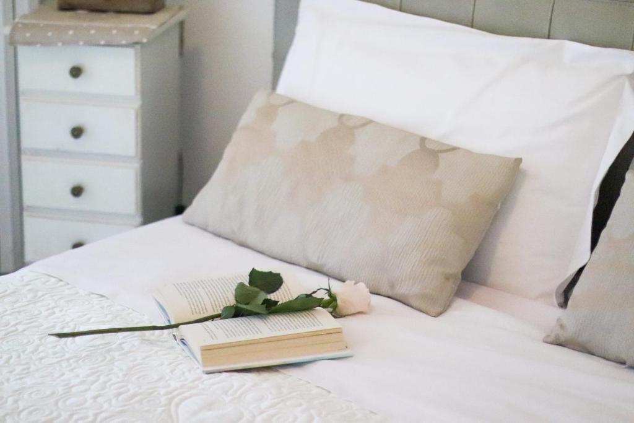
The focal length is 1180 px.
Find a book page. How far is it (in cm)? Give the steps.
Position in the image: (255, 327)
Edges: (181, 336), (334, 318)
Size in the image = √((334 - 181)² + (336 - 318)²) = 154 px
Actual size ≈ 20.7 cm
Depth = focal length · actual size / size in the image = 1180 · 20.7 / 154 = 158.6 cm
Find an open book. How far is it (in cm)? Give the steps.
Position in the image: (247, 329)
Edges: (160, 308), (346, 346)
Size in the image = √((346 - 160)² + (346 - 308)²) = 190 px
Actual size ≈ 25.7 cm
Depth = focal length · actual size / size in the image = 1180 · 25.7 / 190 = 159.6 cm
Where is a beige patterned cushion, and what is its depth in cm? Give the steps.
Position in the image: (354, 199)
Edges: (217, 170), (486, 229)
Size in the image = √((486 - 217)² + (229 - 170)²) = 275 px
Actual size ≈ 42.7 cm
Depth = focal length · actual size / size in the image = 1180 · 42.7 / 275 = 183.2 cm
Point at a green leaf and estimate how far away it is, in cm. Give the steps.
Position in the image: (297, 305)
Edges: (269, 310), (321, 298)
Size in the image = √((321 - 269)² + (310 - 298)²) = 53 px
Actual size ≈ 7.5 cm
Depth = focal length · actual size / size in the image = 1180 · 7.5 / 53 = 167.0 cm
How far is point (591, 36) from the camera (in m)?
1.903
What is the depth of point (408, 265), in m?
1.745
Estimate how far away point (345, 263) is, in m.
1.794
